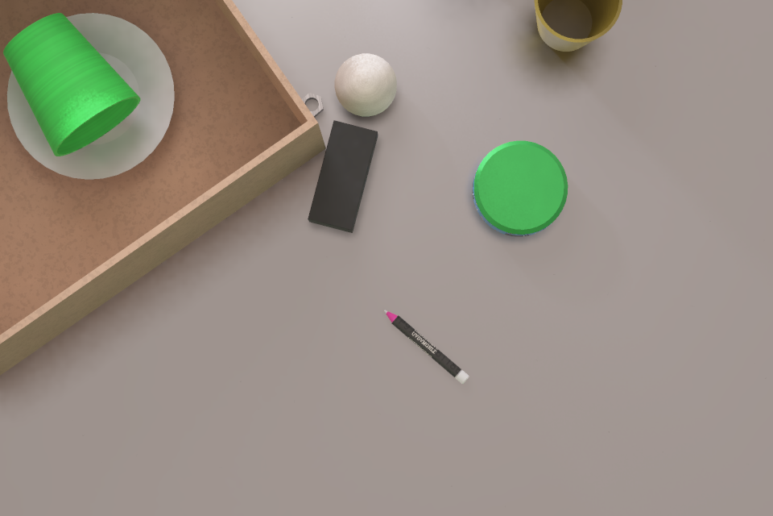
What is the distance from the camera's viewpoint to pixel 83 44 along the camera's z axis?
1.510 meters

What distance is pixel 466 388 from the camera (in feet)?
5.125

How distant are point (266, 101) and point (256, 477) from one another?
344 mm

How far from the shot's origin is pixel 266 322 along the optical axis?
1566 mm

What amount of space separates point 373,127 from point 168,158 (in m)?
0.190

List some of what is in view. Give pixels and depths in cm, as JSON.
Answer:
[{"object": "can", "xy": [519, 188], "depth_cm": 153.8}, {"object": "pen", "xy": [427, 347], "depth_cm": 155.4}]

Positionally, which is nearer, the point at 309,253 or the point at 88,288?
the point at 88,288

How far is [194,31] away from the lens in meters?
1.580

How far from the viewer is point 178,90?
62.06 inches

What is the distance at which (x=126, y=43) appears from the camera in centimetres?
156.7

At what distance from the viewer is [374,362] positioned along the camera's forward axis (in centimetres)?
156.4

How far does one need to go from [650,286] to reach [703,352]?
0.253 ft

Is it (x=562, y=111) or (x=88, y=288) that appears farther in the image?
(x=562, y=111)

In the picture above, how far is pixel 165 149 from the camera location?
1.573 metres

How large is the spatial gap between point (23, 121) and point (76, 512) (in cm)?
35.9

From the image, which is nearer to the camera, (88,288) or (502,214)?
(88,288)

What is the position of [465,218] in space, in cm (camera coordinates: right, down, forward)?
(7.3, -3.7, 157.1)

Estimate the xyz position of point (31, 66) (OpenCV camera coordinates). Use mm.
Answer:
(-310, -167, 1495)
